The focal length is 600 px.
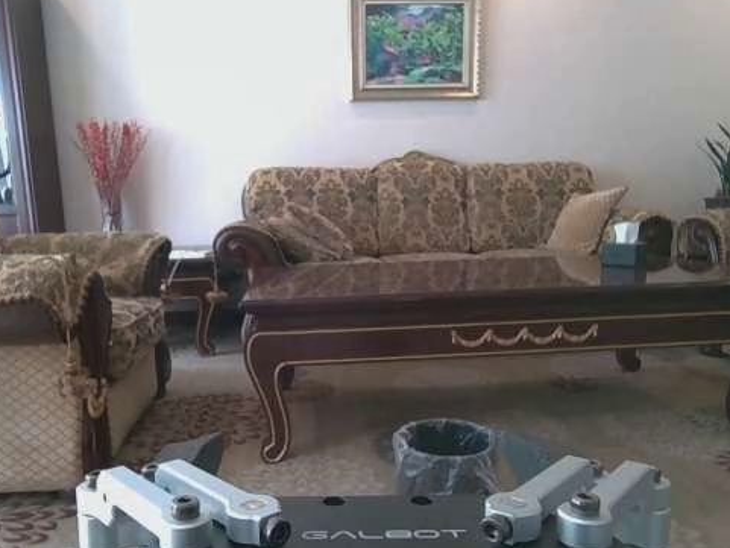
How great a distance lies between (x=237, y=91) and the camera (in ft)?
11.875

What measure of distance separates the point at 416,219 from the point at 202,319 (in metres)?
1.359

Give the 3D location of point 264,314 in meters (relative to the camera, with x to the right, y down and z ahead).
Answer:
(-0.290, 0.119, 1.711)

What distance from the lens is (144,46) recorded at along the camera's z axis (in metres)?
3.526

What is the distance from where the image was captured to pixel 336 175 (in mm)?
3479

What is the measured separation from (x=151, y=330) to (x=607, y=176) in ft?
10.190

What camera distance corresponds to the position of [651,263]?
7.581ft

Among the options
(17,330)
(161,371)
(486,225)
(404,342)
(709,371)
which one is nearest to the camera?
(17,330)

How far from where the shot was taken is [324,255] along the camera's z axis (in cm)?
297.9

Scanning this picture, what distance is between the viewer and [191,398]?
7.761ft

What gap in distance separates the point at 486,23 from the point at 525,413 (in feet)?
8.423

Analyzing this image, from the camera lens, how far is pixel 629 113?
3.893 metres

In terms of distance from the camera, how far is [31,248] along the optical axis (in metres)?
2.212

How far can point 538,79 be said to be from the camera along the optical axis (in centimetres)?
381.2

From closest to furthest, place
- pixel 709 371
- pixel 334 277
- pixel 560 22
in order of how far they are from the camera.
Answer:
pixel 334 277
pixel 709 371
pixel 560 22

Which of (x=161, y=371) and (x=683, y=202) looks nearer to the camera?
(x=161, y=371)

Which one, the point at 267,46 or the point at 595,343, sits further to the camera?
the point at 267,46

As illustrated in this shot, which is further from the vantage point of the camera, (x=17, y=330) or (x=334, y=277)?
(x=334, y=277)

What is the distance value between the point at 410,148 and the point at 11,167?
7.492ft

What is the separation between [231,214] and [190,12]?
1.195m

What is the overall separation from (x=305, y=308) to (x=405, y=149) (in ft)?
7.516

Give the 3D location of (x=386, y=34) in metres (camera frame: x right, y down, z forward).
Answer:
(0.123, -1.435, 3.673)

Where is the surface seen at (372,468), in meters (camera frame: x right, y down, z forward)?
(0.022, 0.575, 1.740)
